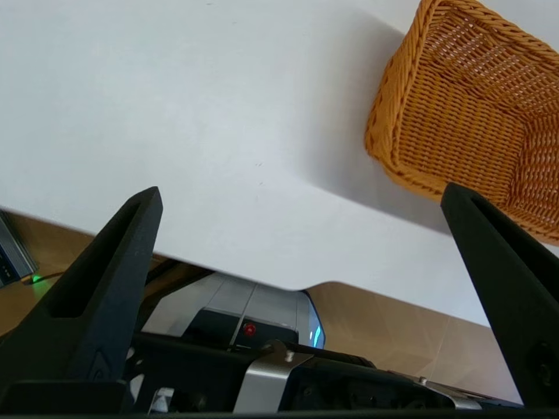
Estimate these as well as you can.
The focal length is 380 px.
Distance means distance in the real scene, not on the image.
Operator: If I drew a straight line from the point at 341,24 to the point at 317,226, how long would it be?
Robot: Roughly 22.0 cm
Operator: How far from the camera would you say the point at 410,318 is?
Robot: Roughly 107.2 cm
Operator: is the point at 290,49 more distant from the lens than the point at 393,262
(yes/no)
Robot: No
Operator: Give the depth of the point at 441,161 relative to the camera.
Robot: Roughly 44.9 cm
